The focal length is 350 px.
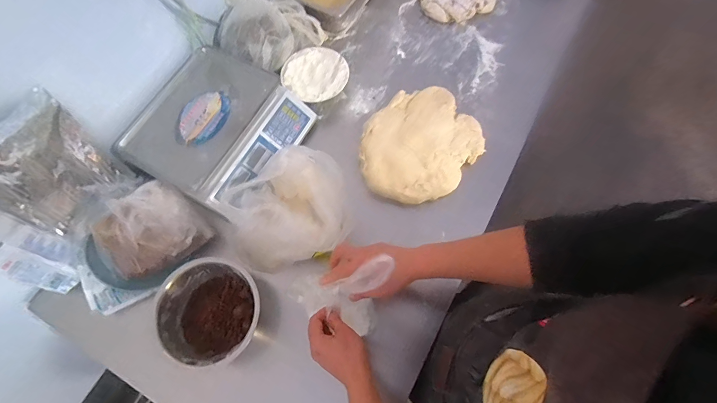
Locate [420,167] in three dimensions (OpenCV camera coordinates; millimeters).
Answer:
(141, -78, 801)

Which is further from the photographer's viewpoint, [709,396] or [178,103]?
[178,103]

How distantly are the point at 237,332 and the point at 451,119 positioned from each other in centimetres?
68.3

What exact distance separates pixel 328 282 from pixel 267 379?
35.3 centimetres

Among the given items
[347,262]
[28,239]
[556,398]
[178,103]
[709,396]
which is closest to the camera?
[709,396]

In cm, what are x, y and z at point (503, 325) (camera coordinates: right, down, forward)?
(20.3, 17.4, 49.1)

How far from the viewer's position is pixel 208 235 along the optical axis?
761mm

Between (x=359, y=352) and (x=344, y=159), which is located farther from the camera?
(x=344, y=159)

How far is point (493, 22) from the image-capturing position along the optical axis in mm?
1024

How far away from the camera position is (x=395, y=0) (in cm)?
104.5

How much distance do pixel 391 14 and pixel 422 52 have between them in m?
0.166

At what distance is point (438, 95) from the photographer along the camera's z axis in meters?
0.888

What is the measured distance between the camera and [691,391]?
0.648ft

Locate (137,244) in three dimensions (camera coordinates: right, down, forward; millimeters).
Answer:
(-421, 81, 665)

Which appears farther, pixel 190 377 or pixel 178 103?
pixel 178 103

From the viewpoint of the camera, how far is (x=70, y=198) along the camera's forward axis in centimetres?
68.4

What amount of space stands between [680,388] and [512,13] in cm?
110.4

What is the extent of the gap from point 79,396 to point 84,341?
90.9cm

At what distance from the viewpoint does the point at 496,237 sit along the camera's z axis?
50.8cm

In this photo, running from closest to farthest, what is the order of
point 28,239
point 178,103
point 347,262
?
point 347,262 → point 28,239 → point 178,103

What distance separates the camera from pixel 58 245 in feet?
2.381

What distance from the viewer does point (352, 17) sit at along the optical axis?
101.3 centimetres

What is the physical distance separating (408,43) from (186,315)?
0.891 m
